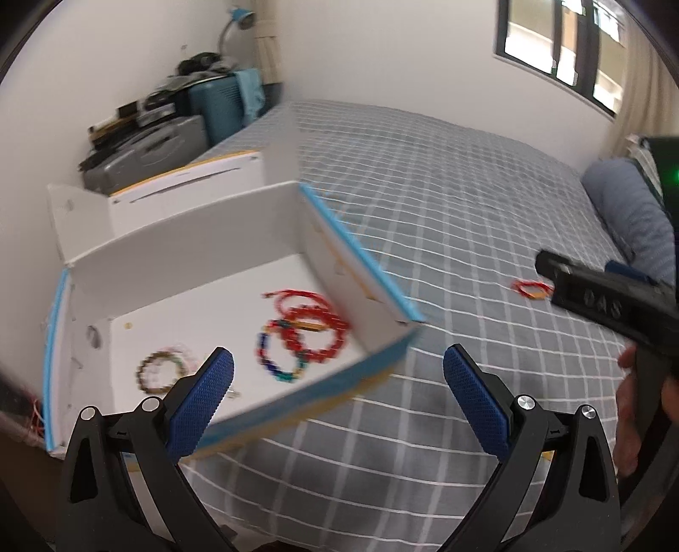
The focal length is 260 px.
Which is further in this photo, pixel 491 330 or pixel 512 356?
pixel 491 330

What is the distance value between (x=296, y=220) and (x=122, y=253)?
0.785 feet

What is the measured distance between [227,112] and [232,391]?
1006mm

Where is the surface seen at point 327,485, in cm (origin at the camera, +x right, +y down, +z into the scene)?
(-0.9, 19.0, 18.5)

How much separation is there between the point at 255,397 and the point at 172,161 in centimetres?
80.7

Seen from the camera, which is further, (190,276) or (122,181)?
(122,181)

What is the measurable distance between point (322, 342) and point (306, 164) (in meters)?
0.531

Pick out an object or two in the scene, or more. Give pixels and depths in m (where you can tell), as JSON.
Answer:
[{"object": "white open box", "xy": [203, 272], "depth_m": 0.327}, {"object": "multicolour bead bracelet", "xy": [276, 361]}]

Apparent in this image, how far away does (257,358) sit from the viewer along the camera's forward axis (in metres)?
0.275

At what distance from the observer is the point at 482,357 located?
0.920ft

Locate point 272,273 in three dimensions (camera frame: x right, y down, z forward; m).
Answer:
(-0.092, -0.009, 0.362)

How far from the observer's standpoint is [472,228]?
481 millimetres

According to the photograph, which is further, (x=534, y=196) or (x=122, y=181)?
(x=534, y=196)

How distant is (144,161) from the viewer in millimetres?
566

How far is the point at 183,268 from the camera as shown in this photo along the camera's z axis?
0.996 ft

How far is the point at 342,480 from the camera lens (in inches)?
7.42

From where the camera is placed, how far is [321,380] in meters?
0.153

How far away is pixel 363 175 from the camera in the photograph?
0.621 metres
